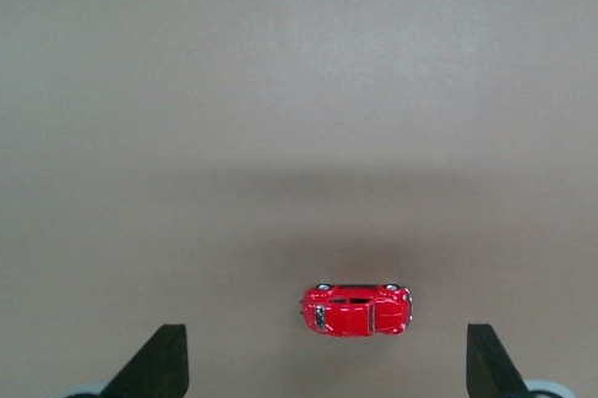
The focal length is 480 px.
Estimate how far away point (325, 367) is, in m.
0.496
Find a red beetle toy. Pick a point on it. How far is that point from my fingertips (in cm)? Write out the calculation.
Where the fingertips would meet: at (328, 334), depth ≈ 16.4 cm
Red beetle toy: at (347, 309), depth ≈ 43.8 cm
Ahead = object depth − fingertip depth = 43.8 − 16.4 = 27.4 cm
Right of the fingertips ≈ 0.1 cm
Down from the fingertips ≈ 8.0 cm
Distance = √(ahead² + right² + down²) = √(27.4² + 0.1² + 8.0²) = 28.5 cm
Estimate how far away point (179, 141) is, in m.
0.468
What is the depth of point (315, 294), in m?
0.457
